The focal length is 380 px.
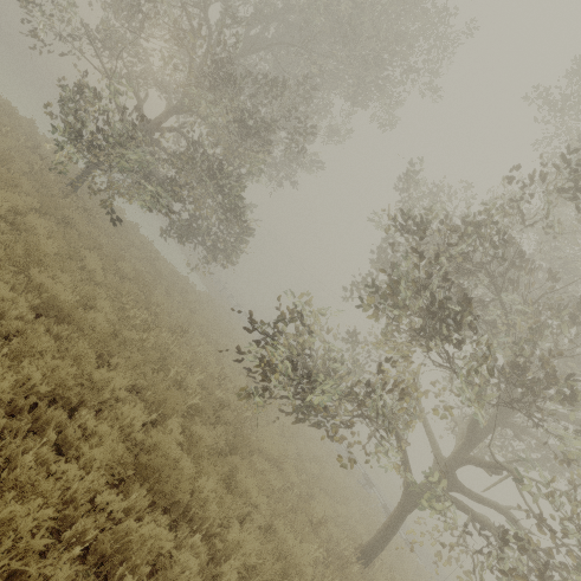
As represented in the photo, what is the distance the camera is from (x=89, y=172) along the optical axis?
15092mm

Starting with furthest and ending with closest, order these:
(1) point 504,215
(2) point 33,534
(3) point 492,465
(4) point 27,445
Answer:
(3) point 492,465, (1) point 504,215, (4) point 27,445, (2) point 33,534

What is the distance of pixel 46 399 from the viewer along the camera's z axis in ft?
16.2

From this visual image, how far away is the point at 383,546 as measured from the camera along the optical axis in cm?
978

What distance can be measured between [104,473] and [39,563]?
5.79ft

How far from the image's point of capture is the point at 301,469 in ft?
40.5

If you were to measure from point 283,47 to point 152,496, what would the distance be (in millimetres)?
17422

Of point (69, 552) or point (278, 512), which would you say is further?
point (278, 512)

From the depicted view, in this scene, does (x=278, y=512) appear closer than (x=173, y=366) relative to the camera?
Yes

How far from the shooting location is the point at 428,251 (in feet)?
29.1

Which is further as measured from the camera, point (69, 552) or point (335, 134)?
point (335, 134)

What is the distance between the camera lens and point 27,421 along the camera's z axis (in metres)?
4.45

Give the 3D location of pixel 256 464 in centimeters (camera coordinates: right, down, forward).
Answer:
(-80, 412, 875)

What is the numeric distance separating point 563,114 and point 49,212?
1496 centimetres

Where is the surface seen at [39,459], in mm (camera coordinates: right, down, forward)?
(-2666, 1811, 4010)

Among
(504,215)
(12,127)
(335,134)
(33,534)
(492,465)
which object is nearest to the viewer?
(33,534)

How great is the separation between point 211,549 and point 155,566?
120 centimetres

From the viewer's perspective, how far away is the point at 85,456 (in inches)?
174

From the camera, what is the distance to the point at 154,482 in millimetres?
5031

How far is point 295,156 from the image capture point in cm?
1801
